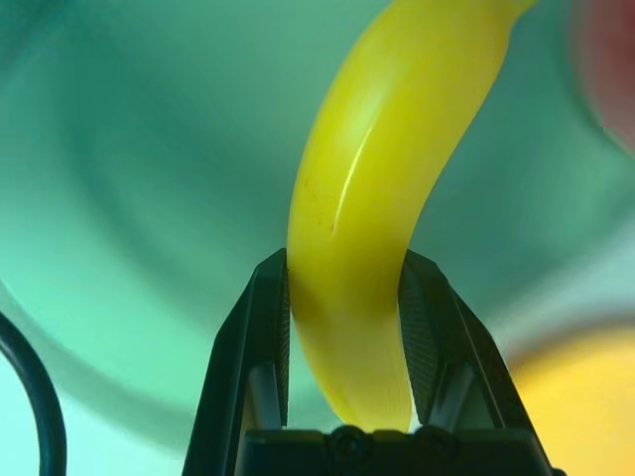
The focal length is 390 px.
1. How far is the point at 599,205 to the banana at pixel 372,208 (mm)? No need to be exact.
144 mm
2. the depth at the point at 452,242 (mm)? No need to be exact.
174 mm
3. What's the camera depth reading for the banana at pixel 372,208 (mm)? No need to be exact.
99 mm
4. Need depth of the point at 599,205 from the camera. Answer in mm. No need to be exact.
180 mm
5. what's the gap in depth from the point at 464,94 to the point at 244,274
Answer in mm. No need to be exact.
65 mm
6. What is the true 3D distance from the point at 244,274 to the point at 364,356 (mm)? No need to be exact.
66 mm
7. Now determine: the point at 342,171 or the point at 364,356, which is farther from the camera?
the point at 364,356
